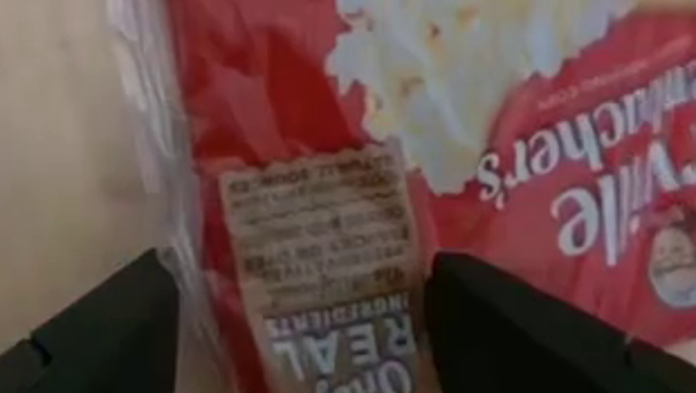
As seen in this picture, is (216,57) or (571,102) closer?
(216,57)

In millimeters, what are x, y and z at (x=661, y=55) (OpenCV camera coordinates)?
(53, -25, 133)

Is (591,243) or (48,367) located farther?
(591,243)

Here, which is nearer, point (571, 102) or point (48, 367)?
point (48, 367)

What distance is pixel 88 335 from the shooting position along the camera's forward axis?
72 mm

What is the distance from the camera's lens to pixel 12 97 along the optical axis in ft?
0.34

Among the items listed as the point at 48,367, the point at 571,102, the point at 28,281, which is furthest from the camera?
the point at 571,102

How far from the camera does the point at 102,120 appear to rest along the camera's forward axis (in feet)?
0.35

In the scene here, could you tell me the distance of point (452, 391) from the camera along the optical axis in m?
0.10

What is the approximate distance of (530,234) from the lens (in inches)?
4.85

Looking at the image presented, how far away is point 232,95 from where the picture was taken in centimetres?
10.4

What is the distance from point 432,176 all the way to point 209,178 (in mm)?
35

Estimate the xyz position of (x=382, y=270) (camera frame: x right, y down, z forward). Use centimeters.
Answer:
(0.5, 1.1, 11.2)

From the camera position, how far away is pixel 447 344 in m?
0.10

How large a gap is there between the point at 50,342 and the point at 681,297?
0.354ft

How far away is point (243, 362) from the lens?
106 mm

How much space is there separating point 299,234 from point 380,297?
16 millimetres

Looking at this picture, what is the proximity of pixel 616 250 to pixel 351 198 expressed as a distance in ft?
0.16

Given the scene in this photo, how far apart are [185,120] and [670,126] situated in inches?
3.32

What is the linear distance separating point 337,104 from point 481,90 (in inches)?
0.99

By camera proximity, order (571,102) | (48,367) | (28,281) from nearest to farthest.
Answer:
(48,367)
(28,281)
(571,102)

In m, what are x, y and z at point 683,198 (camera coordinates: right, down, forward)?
(0.057, 0.000, 0.135)

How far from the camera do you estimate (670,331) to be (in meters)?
0.14
